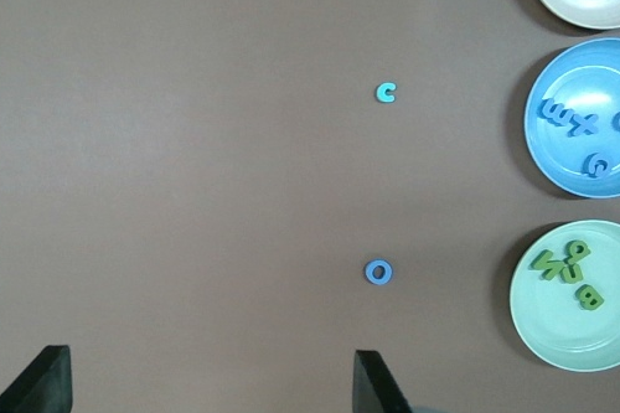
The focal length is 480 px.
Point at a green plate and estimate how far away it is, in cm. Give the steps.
Position in the image: (577, 337)
Edges: (572, 223), (572, 370)
Size in pixels = 370 − 223 = 147 px
Physical size ≈ 19.2 cm
Depth = focal length × physical size ÷ size in pixels = 480 × 19.2 ÷ 147 = 62.7 cm
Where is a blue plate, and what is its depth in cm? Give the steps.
Position in the image: (579, 124)
Edges: (580, 45), (580, 195)
Size in pixels = 195 − 45 = 150 px
Physical size ≈ 18.8 cm
Depth = focal length × physical size ÷ size in pixels = 480 × 18.8 ÷ 150 = 60.2 cm
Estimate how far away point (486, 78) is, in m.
0.618
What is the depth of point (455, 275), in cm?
63.8
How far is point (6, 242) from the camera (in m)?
0.650
